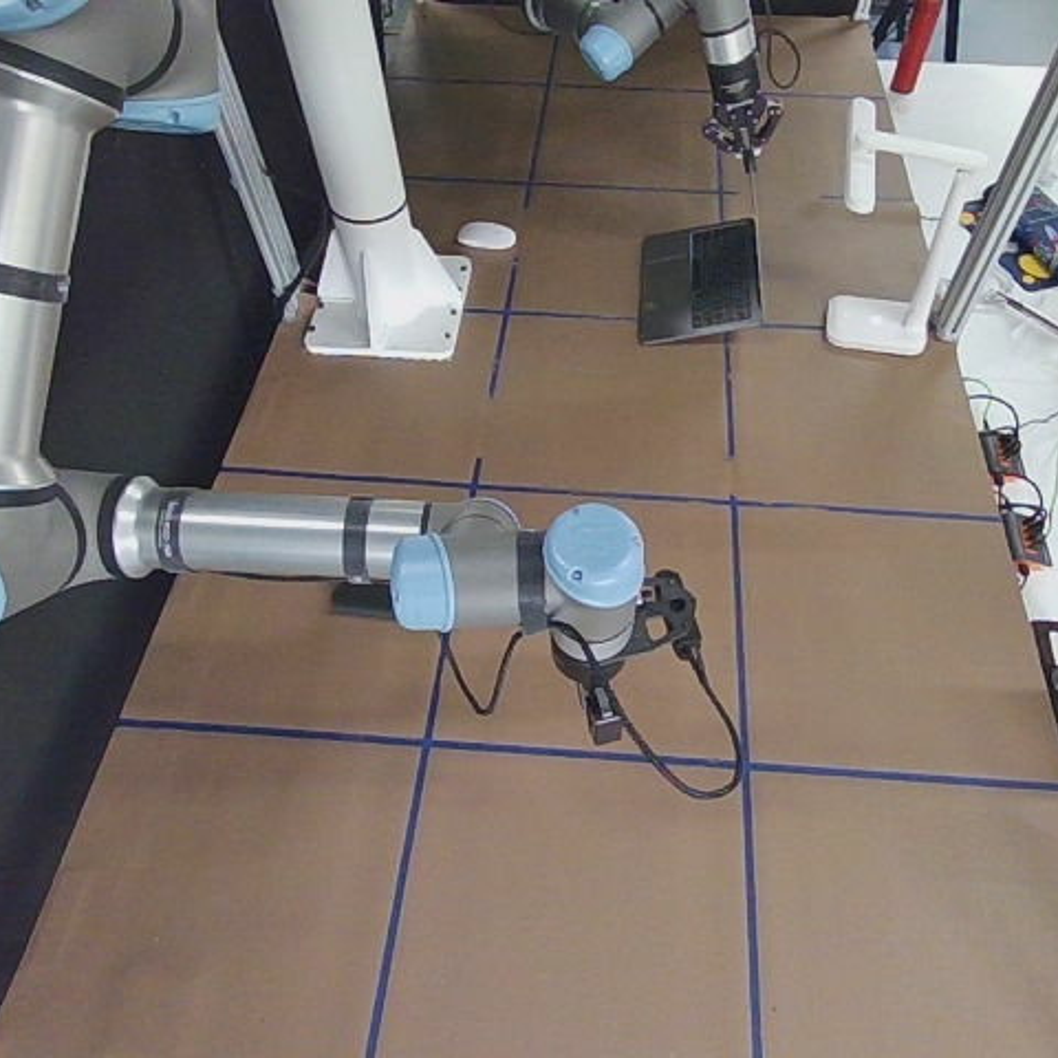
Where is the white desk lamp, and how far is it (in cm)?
(860, 325), 143.8 cm
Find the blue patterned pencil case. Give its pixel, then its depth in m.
(1050, 247), 1.714 m
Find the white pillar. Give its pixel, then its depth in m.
(331, 47), 1.057 m
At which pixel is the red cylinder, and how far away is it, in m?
(913, 58), 2.057 m
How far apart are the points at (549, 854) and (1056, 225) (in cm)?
168.7
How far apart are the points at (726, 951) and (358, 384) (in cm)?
100.8
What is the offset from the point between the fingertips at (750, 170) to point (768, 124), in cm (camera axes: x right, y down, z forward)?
0.9, -3.5, -8.6
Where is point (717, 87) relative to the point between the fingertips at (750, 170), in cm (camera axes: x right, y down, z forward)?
-7.7, -6.8, -13.3
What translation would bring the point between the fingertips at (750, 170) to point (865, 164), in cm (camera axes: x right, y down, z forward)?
12.4, 7.0, -18.6
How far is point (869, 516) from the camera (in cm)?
122.1
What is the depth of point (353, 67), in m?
1.09
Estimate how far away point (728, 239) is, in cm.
154.5
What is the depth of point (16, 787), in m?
1.00
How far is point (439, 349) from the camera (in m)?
1.41
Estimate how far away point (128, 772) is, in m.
1.00
